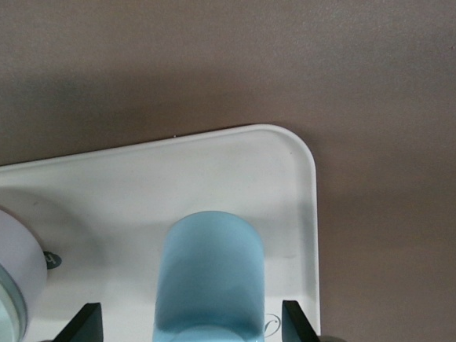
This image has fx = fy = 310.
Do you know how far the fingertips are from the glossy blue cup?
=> approximately 32 mm
